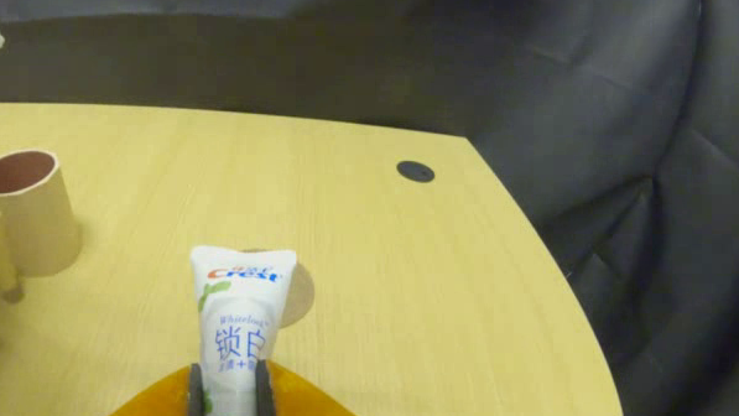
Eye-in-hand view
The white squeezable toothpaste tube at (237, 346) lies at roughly 5 inches from the camera.
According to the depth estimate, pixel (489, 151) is 27 inches from the camera.
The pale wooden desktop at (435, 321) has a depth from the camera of 13 inches.
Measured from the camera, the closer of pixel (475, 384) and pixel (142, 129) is pixel (475, 384).
